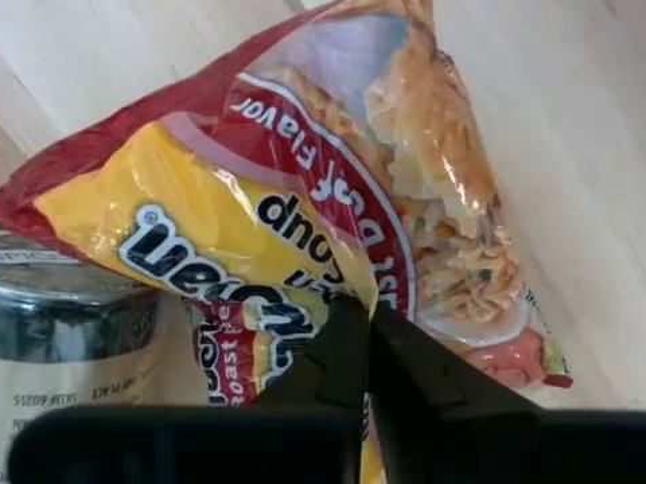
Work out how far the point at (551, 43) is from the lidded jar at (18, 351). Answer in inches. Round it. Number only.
6
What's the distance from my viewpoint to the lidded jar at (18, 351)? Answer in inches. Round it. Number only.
4
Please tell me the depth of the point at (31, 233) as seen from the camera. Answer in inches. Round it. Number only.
4
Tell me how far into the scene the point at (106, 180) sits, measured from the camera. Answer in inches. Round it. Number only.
4
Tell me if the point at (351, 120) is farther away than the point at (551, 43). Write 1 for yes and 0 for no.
0
